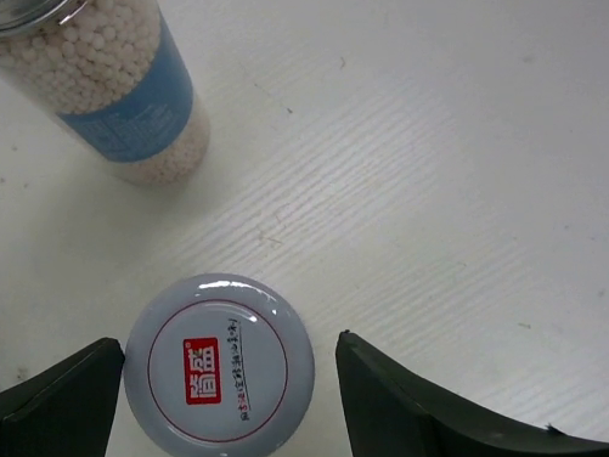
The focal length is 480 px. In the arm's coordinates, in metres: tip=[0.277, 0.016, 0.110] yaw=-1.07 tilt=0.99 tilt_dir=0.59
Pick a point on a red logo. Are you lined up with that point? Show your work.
Red logo: at (199, 350)
Where the gripper would land if lowered vertically: (227, 346)
Offset right in the picture ≈ -0.009 m
Offset up in the picture ≈ -0.001 m
Picture right, in the arm's axes = (cos(yaw), sin(yaw)) = (cos(-1.07), sin(-1.07)) = (0.480, -0.877)
Picture up, in the arm's axes = (-sin(yaw), cos(yaw)) = (0.877, 0.480)
Move = offset right × picture right + offset up × picture up = -0.009 × (0.480, -0.877) + (-0.001) × (0.877, 0.480) = (-0.005, 0.007) m
Goal = tip + move = (0.277, 0.016) + (-0.005, 0.007) = (0.272, 0.023) m
Length of the move = √((-0.005)² + 0.007²) = 0.009 m
Lined up (within 0.02 m)? 0.009 < 0.02, so yes
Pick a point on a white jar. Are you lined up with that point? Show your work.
White jar: at (91, 52)
Where the gripper would land if lowered vertically: (227, 346)
Offset right in the picture ≈ -0.034 m
Offset up in the picture ≈ 0.084 m
Picture right, in the arm's axes = (cos(yaw), sin(yaw)) = (cos(-1.07), sin(-1.07)) = (0.480, -0.877)
Picture up, in the arm's axes = (-sin(yaw), cos(yaw)) = (0.877, 0.480)
Move = offset right × picture right + offset up × picture up = -0.034 × (0.480, -0.877) + 0.084 × (0.877, 0.480) = (0.057, 0.070) m
Goal = tip + move = (0.277, 0.016) + (0.057, 0.070) = (0.334, 0.086) m
Length of the move = √(0.057² + 0.070²) = 0.090 m
Lined up (within 0.02 m)? 0.090 ≥ 0.02, so no
